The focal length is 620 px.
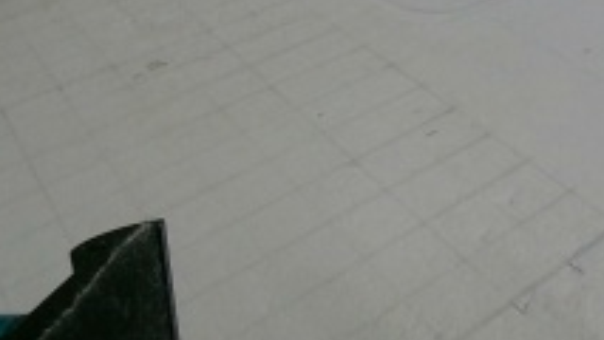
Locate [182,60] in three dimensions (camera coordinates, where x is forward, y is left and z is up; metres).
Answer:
(0.282, 0.051, 0.047)

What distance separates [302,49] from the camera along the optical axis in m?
0.279

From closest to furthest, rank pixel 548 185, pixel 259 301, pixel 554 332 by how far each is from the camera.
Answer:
pixel 554 332
pixel 259 301
pixel 548 185

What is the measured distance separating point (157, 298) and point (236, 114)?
155 mm

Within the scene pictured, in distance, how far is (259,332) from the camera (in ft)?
0.562

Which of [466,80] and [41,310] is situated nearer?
[41,310]

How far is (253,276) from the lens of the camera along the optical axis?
0.187m

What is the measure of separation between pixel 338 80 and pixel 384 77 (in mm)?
19

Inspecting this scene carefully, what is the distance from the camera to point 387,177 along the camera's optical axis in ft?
0.696

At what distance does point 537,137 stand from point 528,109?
1.7 centimetres

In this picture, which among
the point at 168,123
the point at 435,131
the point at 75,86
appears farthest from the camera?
the point at 75,86

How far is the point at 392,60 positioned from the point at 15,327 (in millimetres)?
215

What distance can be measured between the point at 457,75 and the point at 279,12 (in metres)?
0.098

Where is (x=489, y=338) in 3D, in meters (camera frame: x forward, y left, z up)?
(0.160, -0.051, -0.046)

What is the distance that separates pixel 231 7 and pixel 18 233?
15.5cm

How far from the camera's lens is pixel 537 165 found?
0.208 metres

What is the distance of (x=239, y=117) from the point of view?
247 millimetres

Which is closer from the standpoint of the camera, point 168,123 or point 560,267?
point 560,267

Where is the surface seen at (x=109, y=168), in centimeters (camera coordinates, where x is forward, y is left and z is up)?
(23.2, 6.9, 0.0)

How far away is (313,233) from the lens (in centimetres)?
19.7

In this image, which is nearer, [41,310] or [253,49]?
[41,310]

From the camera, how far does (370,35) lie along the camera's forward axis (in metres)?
0.282

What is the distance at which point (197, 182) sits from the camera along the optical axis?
221 millimetres
